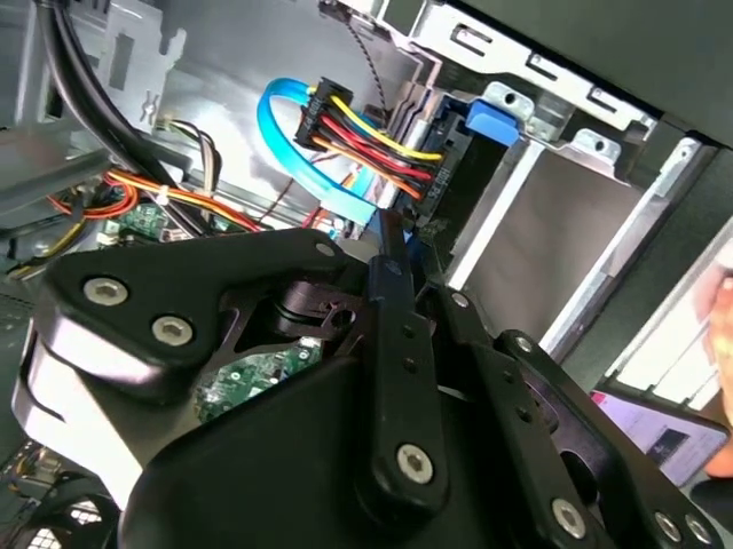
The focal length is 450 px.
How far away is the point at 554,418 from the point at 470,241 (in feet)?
0.269

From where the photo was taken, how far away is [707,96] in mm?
133

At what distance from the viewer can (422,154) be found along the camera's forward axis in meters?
0.153

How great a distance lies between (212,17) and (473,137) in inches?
8.11

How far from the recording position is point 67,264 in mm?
70

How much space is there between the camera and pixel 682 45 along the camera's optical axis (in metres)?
0.128

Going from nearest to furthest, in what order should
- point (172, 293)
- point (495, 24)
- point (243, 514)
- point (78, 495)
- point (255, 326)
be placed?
point (243, 514)
point (172, 293)
point (255, 326)
point (495, 24)
point (78, 495)

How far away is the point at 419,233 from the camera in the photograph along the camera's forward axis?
155 millimetres

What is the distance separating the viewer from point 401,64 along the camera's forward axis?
28.6 centimetres

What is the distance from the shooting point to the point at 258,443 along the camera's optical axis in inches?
2.52

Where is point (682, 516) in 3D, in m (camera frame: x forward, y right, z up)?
(0.080, 0.057, -0.044)

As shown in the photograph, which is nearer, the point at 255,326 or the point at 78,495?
the point at 255,326

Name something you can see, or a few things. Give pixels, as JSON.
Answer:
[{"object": "blue flat cable", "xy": [269, 130]}]

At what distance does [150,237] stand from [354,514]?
11.76 inches

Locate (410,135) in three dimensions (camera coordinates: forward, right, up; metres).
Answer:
(0.163, 0.016, 0.049)

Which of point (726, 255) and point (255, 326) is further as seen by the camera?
point (726, 255)

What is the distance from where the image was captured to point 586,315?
167mm

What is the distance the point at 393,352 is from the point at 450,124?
0.334 feet
